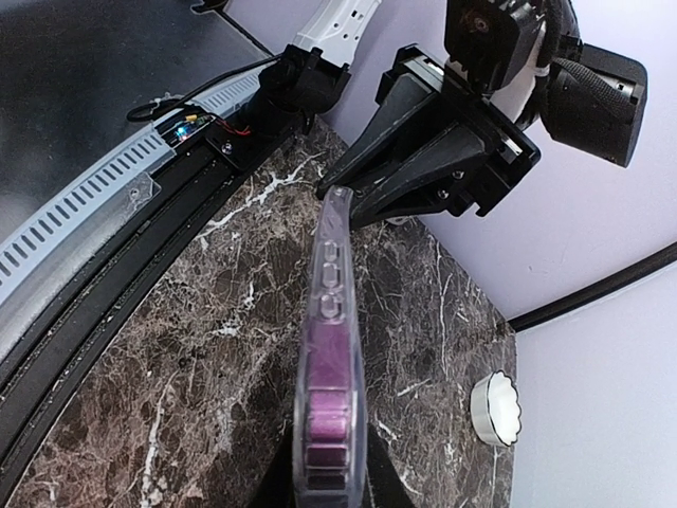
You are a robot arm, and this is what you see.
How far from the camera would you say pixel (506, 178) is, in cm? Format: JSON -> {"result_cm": 18}
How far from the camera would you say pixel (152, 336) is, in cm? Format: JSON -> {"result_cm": 28}
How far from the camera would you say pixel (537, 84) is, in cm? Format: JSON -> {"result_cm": 18}
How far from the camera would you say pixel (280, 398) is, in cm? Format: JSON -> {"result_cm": 34}
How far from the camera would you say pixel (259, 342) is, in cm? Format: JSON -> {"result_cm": 35}
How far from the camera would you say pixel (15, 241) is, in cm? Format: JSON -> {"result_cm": 22}
